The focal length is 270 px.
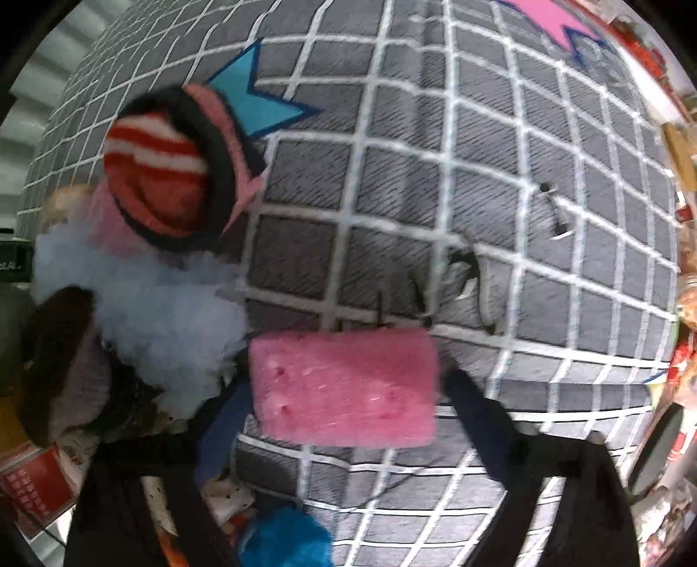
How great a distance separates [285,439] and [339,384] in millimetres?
34

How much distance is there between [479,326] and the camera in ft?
0.32

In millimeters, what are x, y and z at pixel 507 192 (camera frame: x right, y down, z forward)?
(65, -44, 92)

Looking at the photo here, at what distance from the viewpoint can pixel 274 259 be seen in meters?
0.10

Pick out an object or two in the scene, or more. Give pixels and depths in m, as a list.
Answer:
- pink sponge (344, 388): 0.086 m

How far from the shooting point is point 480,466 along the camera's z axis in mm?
99

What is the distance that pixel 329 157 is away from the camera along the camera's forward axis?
97 millimetres

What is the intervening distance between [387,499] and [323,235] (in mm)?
125

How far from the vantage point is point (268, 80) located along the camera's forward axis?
0.10 metres

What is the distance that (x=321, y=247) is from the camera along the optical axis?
0.10 meters

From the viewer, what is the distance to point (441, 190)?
0.09 m

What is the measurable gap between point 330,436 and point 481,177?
0.12 metres

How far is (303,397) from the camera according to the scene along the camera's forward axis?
0.09 meters

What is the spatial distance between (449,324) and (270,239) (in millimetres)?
76

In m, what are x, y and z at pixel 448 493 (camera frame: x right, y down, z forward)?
(0.048, 0.097, 0.101)
